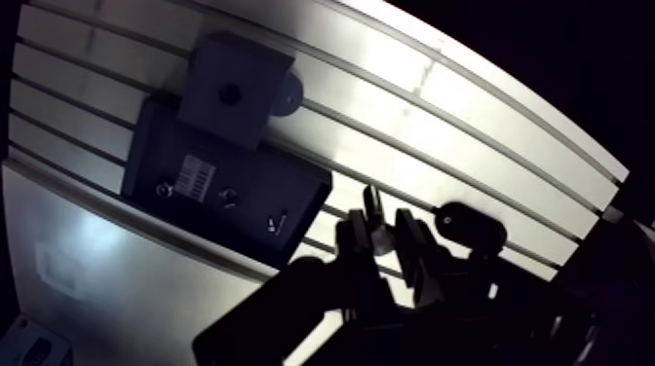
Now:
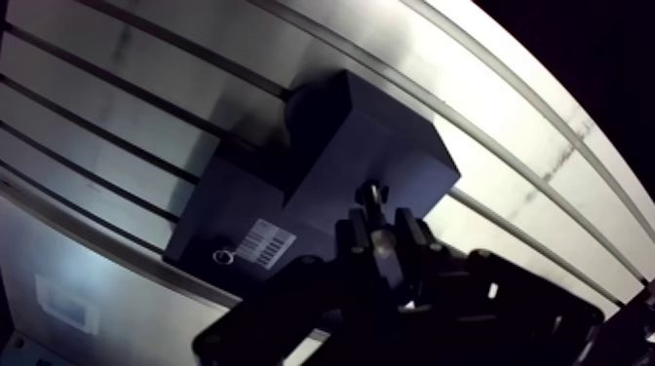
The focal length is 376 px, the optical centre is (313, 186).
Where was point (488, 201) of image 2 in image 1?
[366, 120]
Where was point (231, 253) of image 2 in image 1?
[170, 187]
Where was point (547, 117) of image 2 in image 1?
[398, 39]
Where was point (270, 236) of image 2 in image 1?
[197, 169]
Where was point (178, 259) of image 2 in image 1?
[131, 195]
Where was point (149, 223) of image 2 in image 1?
[115, 174]
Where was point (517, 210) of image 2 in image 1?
[398, 126]
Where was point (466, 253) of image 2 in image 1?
[365, 175]
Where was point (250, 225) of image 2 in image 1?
[180, 161]
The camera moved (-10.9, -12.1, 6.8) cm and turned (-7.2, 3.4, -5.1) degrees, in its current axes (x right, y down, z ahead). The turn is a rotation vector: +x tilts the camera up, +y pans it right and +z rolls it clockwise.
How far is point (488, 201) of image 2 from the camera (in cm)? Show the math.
Same point in image 1: (366, 120)
Lens distortion: too large to triangulate
Depth by eye ≈ 29.2 cm
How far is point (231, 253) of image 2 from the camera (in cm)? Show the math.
Same point in image 1: (170, 187)
Lens distortion: too large to triangulate
Depth by eye ≈ 31.4 cm
